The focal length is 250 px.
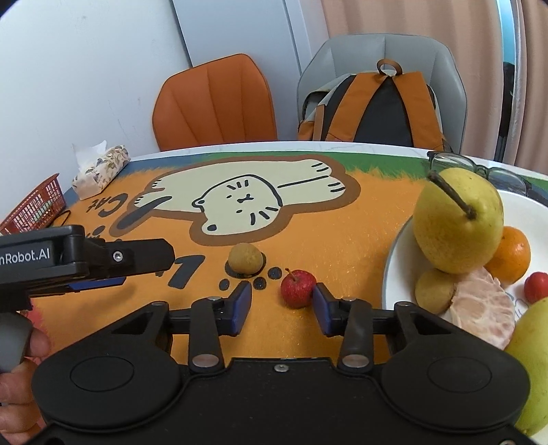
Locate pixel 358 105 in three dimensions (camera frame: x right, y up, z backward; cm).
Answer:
(17.5, 27.5, -51.8)

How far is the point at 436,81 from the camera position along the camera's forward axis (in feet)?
1.500

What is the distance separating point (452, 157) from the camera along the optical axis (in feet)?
0.820

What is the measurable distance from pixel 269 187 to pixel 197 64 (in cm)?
95.7

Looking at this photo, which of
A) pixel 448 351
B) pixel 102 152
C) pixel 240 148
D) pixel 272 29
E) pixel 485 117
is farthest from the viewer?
pixel 485 117

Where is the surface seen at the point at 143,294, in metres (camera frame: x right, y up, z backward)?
(-0.132, -0.066, -0.214)

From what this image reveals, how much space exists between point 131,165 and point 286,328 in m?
0.540

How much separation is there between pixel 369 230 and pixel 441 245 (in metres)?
0.107

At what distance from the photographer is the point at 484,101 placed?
2.926 ft

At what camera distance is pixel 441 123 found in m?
0.467

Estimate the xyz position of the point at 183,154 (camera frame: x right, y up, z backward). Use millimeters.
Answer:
(-194, 141, -466)

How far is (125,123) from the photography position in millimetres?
747

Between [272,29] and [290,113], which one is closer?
[272,29]

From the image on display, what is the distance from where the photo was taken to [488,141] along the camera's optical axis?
1.010 meters

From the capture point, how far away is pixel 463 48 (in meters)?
0.769

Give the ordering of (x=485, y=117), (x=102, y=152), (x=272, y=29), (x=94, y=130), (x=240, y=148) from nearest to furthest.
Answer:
1. (x=240, y=148)
2. (x=102, y=152)
3. (x=94, y=130)
4. (x=272, y=29)
5. (x=485, y=117)

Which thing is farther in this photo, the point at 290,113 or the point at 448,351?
the point at 290,113

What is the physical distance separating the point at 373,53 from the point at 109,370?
789mm

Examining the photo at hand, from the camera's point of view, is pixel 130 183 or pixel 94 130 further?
pixel 94 130

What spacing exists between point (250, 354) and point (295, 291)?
0.054m

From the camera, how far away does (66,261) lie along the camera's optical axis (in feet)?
0.227

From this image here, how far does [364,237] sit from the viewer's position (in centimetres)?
21.4

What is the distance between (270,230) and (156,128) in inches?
33.98
